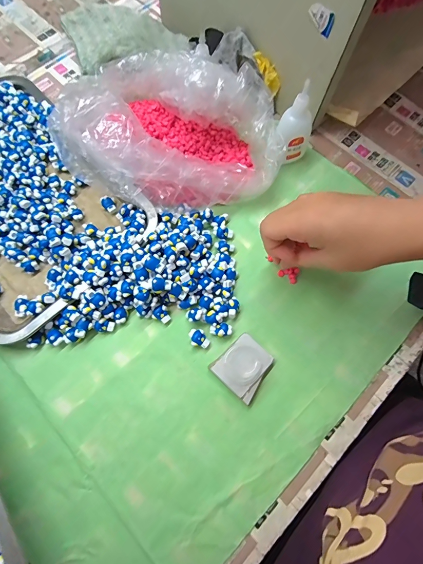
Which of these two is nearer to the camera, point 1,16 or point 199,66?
point 199,66

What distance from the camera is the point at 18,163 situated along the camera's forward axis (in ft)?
1.130

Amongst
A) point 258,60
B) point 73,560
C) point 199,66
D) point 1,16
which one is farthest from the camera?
point 1,16

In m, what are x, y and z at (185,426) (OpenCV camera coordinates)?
(-0.024, 0.133, 0.277)

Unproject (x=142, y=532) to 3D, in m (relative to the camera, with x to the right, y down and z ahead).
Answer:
(-0.058, 0.211, 0.252)

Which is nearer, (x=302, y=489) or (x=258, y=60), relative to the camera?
(x=302, y=489)

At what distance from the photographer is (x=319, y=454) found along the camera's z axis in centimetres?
27.2

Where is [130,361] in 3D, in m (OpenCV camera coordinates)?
(-0.080, 0.078, 0.295)

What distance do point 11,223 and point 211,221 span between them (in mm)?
220

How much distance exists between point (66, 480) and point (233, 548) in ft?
0.502

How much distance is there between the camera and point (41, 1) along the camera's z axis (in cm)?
46.5

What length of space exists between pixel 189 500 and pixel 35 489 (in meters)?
0.134

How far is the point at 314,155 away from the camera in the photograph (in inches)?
14.82

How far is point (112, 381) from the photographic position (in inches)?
11.30

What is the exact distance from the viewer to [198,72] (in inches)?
11.71

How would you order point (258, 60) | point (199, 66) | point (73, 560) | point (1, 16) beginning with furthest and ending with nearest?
point (1, 16), point (258, 60), point (199, 66), point (73, 560)

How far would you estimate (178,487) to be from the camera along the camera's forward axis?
261 millimetres

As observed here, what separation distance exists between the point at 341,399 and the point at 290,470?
79mm

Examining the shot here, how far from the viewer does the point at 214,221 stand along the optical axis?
338mm

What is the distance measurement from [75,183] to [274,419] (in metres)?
0.334

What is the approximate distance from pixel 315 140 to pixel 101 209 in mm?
284

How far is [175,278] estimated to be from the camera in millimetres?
302

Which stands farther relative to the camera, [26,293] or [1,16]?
[1,16]
